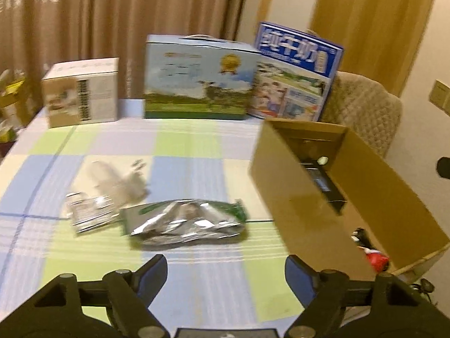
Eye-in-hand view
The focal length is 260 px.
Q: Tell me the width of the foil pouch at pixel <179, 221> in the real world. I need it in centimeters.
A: 6.2 cm
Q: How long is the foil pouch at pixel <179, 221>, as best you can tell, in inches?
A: 7.1 in
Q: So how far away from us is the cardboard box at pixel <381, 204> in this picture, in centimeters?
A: 43.4 cm
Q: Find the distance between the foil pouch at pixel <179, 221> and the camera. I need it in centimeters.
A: 36.5 cm
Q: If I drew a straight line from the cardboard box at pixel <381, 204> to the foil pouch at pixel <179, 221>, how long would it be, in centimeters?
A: 37.4 cm
